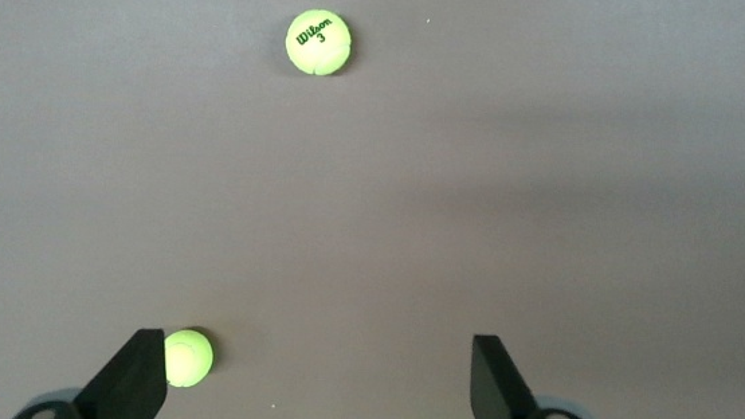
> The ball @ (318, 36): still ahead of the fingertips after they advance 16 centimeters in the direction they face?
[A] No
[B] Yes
[B]
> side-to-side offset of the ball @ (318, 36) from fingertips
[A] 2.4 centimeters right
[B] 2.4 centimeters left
[B]
